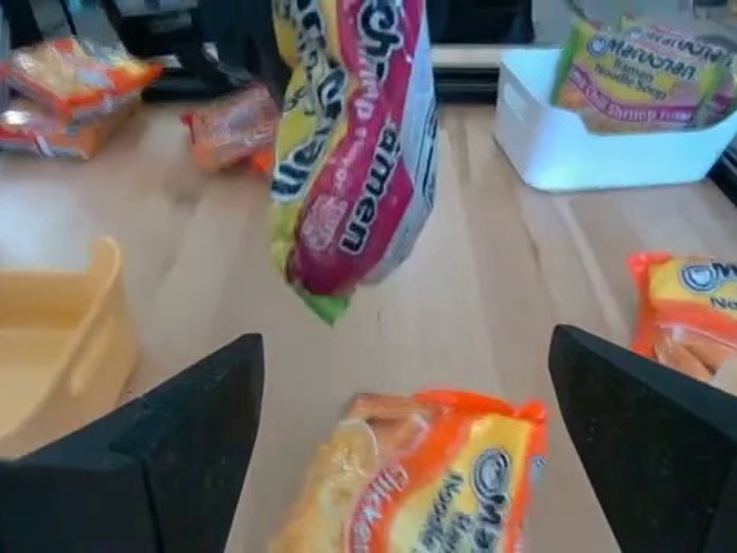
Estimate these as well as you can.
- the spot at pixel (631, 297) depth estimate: 369 millimeters.
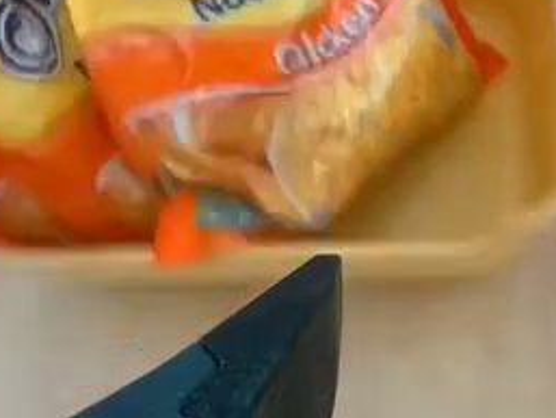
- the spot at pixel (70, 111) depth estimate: 196 millimeters.
